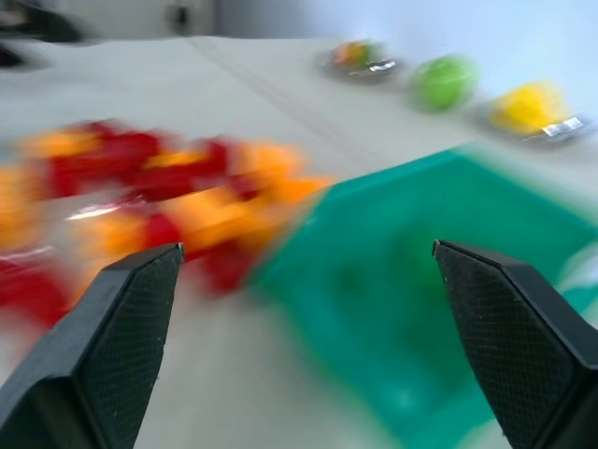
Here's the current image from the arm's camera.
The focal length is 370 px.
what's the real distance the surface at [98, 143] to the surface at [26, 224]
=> The direct distance between the surface at [98, 143] and the surface at [26, 224] works out to 85 mm.
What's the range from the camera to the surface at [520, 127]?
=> From the lens, the surface at [520, 127] is about 498 mm away.
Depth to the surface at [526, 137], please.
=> From the lens, the surface at [526, 137] is about 494 mm away.
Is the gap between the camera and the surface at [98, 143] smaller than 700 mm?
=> Yes
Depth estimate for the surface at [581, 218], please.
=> Looking through the camera, the surface at [581, 218] is about 211 mm away.
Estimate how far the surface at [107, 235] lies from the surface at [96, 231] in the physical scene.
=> The distance separating the surface at [96, 231] and the surface at [107, 235] is roughly 11 mm.
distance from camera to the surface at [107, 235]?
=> Measured from the camera, the surface at [107, 235] is 217 mm away.
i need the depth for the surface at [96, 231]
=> The surface at [96, 231] appears at a camera distance of 221 mm.
